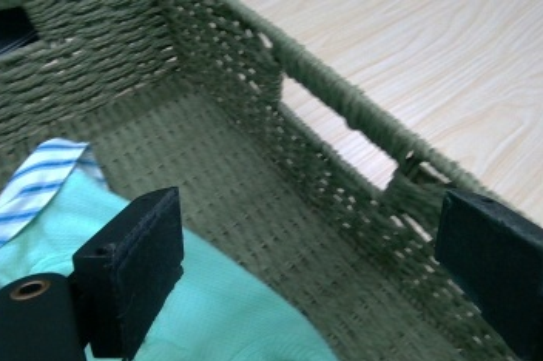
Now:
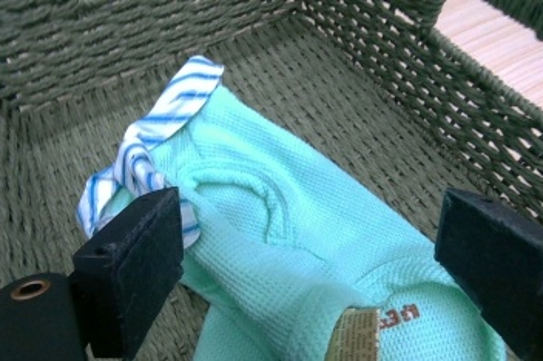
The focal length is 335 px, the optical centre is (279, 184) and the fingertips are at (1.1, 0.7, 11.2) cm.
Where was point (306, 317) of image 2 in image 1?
out of view
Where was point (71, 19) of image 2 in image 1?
out of view
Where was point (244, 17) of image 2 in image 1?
[122, 81]
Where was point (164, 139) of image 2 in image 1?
[7, 239]
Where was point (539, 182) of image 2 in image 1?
[388, 246]
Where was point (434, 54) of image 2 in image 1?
[287, 126]
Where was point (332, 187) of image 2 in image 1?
[199, 266]
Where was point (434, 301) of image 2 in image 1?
out of view
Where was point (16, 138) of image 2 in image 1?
out of view
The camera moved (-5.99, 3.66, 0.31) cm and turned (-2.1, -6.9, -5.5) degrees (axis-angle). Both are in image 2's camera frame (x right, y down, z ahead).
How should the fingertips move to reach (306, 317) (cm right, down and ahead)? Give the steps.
Same point in image 1: out of view, so can't triangulate
Estimated depth ≈ 14.1 cm
Right of the camera = (x - centre x) · depth / focal length = (306 - 279) · 14.1 / 335 = 1.1 cm
Down from the camera = (y - centre y) · depth / focal length = (317 - 184) · 14.1 / 335 = 5.6 cm
Offset = (right, down, depth) - fingertips = (1.1, 5.6, 14.1) - (1.1, 0.7, 11.2) = (0.0, 4.9, 2.9) cm
Is that point where the fingertips would close? no
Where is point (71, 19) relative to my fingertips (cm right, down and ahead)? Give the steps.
Same point in image 1: out of view, so can't triangulate
Estimated depth ≈ 22.8 cm
Right of the camera ≈ -14.3 cm
Down from the camera ≈ -11.4 cm
Offset = (right, down, depth) - fingertips = (-14.3, -11.4, 22.8) - (1.1, 0.7, 11.2) = (-15.4, -12.1, 11.6) cm
Is that point where the fingertips would close? no
